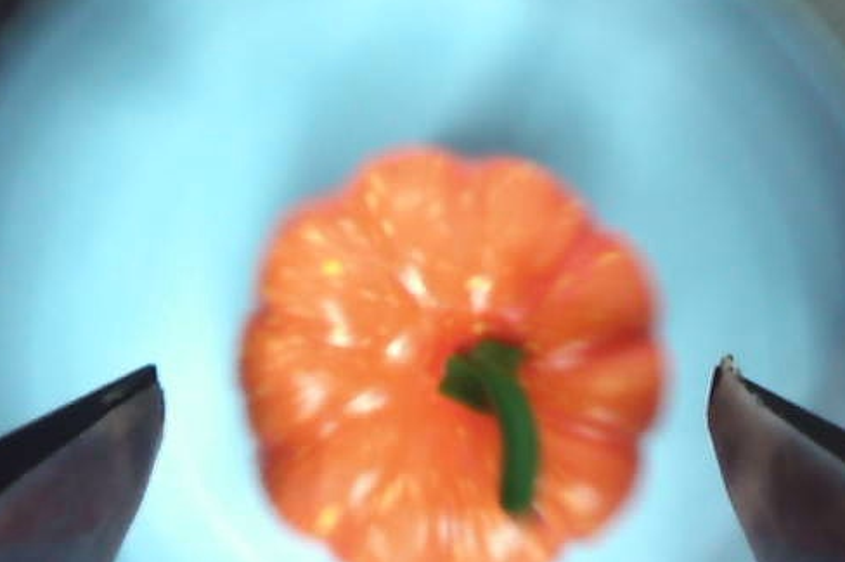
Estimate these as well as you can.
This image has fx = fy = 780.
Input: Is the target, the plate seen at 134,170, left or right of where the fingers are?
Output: left
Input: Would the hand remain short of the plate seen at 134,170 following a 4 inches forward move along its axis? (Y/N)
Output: N
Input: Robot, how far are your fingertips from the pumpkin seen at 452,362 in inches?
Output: roughly 0.6 inches
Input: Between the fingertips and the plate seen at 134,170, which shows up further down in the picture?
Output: the fingertips
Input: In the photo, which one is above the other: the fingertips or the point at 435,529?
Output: the fingertips
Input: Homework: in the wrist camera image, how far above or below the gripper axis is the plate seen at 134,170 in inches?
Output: up: 0.9 inches
